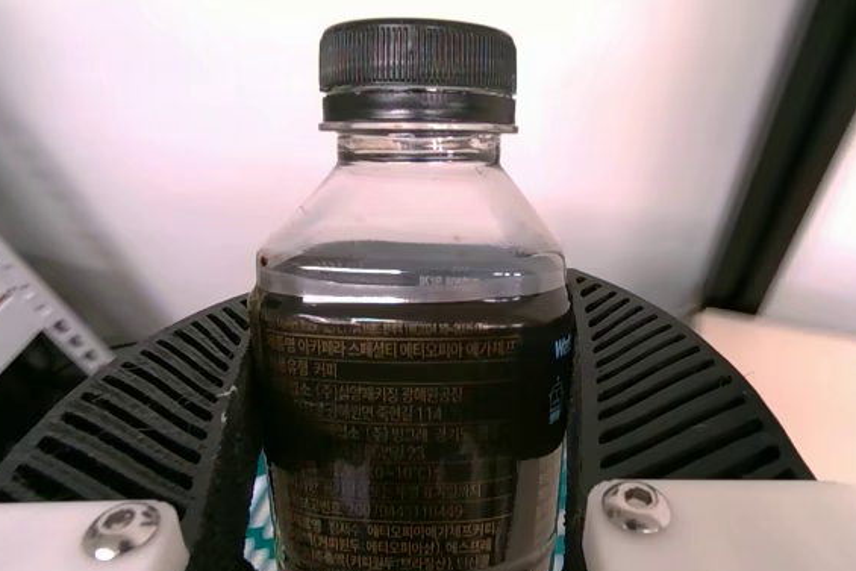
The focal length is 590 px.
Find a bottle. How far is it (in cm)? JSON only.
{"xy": [411, 303], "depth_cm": 9.2}
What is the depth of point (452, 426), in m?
0.095
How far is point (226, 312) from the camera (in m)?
0.119
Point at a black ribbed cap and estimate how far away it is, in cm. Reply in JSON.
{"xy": [388, 68], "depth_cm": 9.8}
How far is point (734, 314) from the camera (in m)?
0.395
